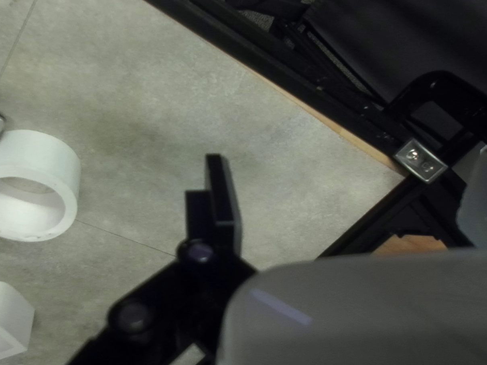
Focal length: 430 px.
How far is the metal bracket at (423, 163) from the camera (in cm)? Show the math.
Real size ≈ 3.4 cm
Edge pixels: (402, 146), (438, 176)
Apparent size = √((438 - 402)² + (176 - 146)²) = 47 px
Distance = focal length × real size / apparent size = 430 × 3.4 / 47 = 31.1 cm
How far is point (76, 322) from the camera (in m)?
0.40
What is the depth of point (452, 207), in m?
0.31
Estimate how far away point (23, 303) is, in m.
0.36
